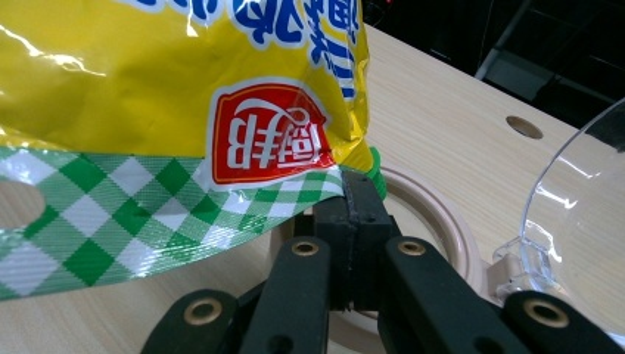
### Taking 0.05 meters as the threshold, is the point at x=550, y=217 beyond it from the camera?
Yes

### How far does the camera sit from the point at x=246, y=75 (m)?
~0.089 meters

### What's the depth to the point at x=510, y=266 (m)?
~0.111 meters

### I'd like to know how much farther the point at x=509, y=198 is than the point at x=124, y=99 from where the camera is. I need it in m.
~0.242 meters

### Of the point at x=386, y=220 and the point at x=236, y=292, which has the smaller depth?
The point at x=386, y=220

